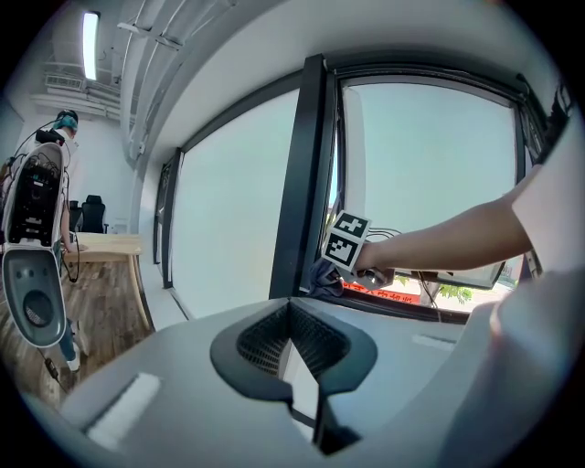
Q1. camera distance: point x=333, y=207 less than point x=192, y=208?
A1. Yes.

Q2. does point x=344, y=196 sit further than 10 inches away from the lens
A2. Yes.

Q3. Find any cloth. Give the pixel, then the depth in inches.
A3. x=324, y=273, 12.2 inches

